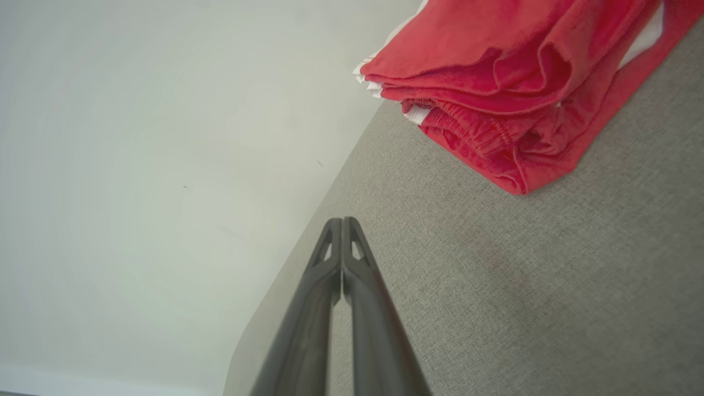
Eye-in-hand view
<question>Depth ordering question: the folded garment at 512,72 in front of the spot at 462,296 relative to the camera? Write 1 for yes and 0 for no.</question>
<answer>1</answer>
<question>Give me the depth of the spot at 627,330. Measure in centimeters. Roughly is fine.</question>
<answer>11 centimeters from the camera.</answer>
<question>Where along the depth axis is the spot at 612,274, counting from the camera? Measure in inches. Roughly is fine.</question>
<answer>The camera is 5 inches from the spot at 612,274.</answer>
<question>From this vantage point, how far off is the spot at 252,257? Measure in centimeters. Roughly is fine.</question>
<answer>I'd say 70 centimeters.</answer>
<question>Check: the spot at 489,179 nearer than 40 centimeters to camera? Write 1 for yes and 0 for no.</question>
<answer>1</answer>
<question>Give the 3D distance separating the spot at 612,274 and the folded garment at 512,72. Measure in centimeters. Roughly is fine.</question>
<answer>They're about 11 centimeters apart.</answer>
